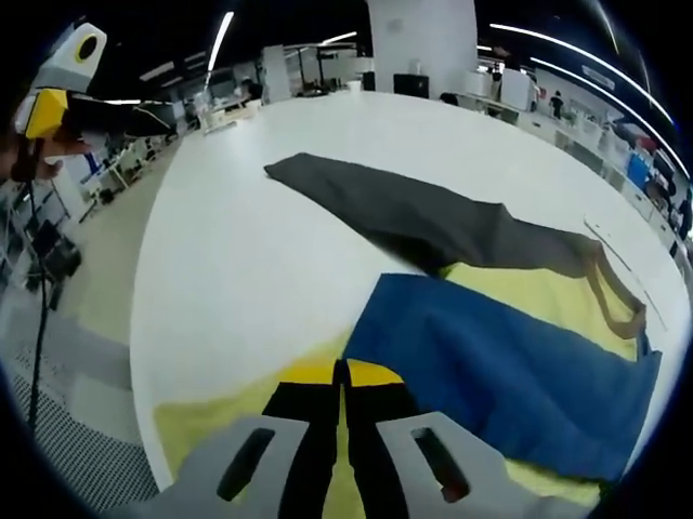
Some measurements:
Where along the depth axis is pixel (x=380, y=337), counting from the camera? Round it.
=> 13 centimeters
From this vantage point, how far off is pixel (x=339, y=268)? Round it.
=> 18 centimeters
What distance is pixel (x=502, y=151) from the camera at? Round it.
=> 36 centimeters
